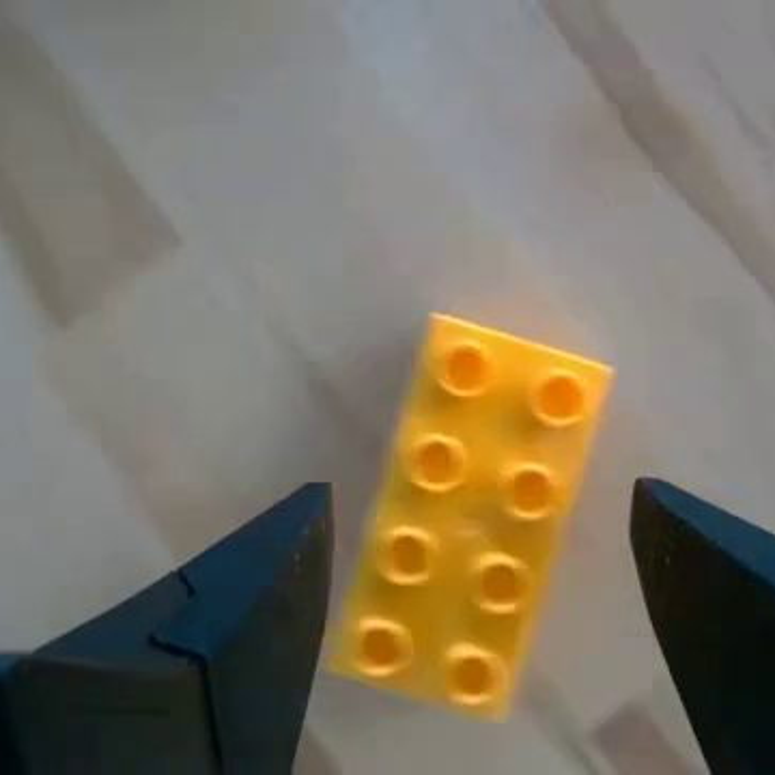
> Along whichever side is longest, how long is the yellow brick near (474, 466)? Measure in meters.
0.060
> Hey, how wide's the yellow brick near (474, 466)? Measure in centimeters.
3.0
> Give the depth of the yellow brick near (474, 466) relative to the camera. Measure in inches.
4.5
